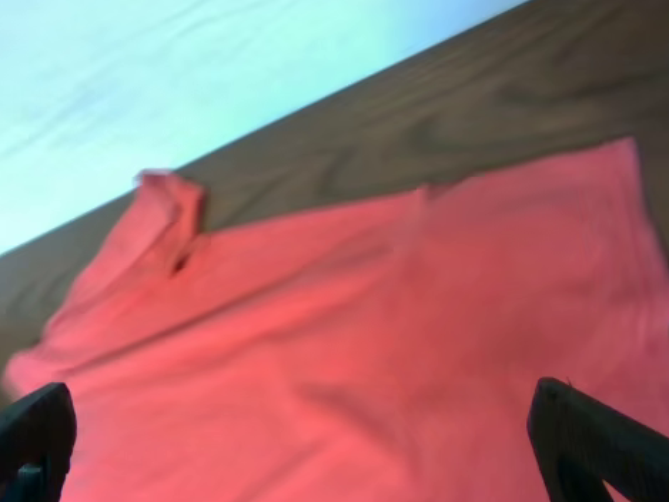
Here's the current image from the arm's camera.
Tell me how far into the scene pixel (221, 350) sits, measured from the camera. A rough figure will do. 18 inches
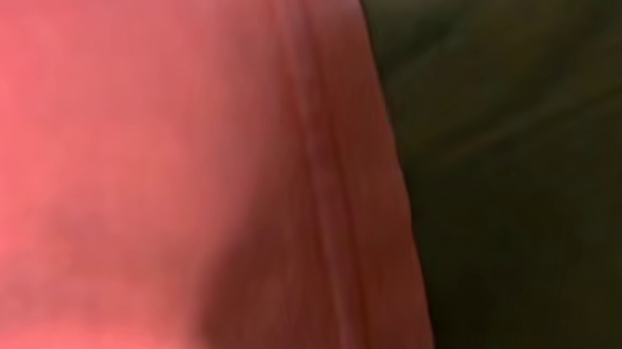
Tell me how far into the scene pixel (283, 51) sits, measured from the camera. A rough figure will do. 4 inches
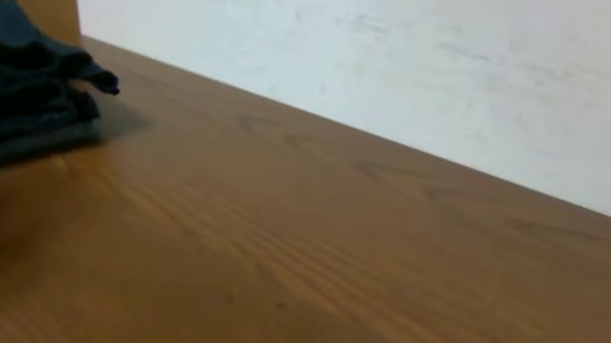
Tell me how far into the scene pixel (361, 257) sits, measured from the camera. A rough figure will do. 17 inches
